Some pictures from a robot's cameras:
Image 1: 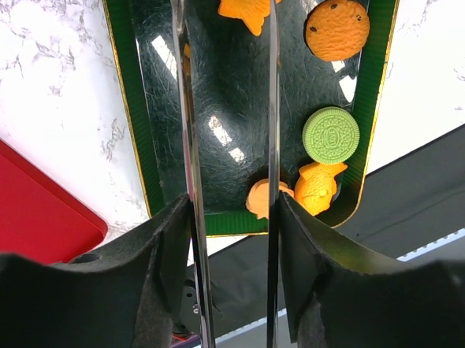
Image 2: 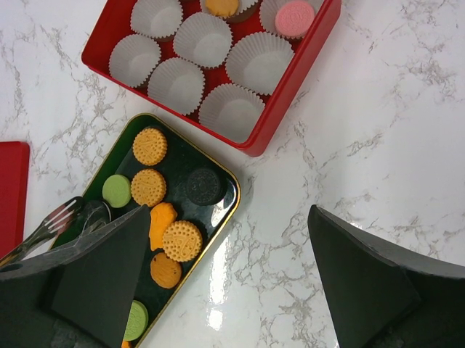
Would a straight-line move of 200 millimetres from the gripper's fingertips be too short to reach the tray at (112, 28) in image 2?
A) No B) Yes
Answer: B) Yes
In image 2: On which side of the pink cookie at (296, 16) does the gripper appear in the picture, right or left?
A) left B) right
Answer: A) left
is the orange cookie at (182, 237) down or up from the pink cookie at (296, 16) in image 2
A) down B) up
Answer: A) down
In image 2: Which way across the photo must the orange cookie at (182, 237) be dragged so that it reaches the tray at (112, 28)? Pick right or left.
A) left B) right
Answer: A) left
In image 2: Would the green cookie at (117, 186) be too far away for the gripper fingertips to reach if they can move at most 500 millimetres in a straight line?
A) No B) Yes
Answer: A) No
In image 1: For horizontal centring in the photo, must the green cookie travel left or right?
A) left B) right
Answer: A) left
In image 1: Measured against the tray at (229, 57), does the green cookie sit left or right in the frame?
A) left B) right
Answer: B) right
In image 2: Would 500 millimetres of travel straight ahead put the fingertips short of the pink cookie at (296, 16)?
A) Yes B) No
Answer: B) No
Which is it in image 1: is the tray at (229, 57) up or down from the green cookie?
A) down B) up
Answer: B) up
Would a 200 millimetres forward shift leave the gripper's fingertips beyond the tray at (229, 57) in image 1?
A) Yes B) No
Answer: A) Yes
